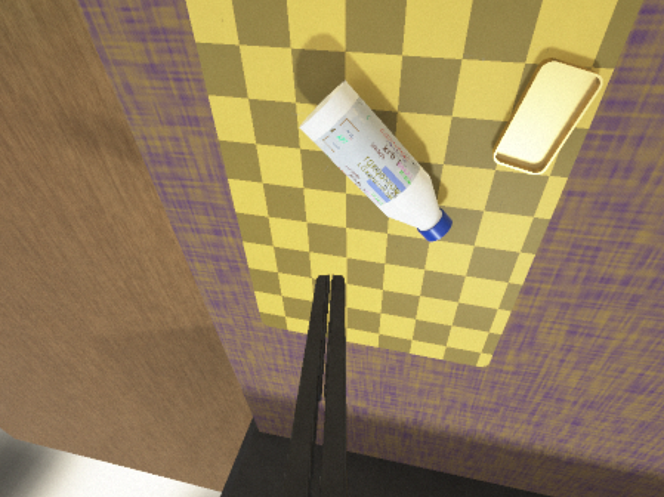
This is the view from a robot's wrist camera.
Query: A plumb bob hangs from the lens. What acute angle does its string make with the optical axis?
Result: about 45°
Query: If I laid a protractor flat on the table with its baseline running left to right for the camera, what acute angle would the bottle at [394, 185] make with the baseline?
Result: about 44°
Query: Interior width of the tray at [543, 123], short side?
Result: about 42 mm
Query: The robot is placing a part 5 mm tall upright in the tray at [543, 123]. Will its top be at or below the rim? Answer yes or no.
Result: yes
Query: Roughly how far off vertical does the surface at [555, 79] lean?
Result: about 90°
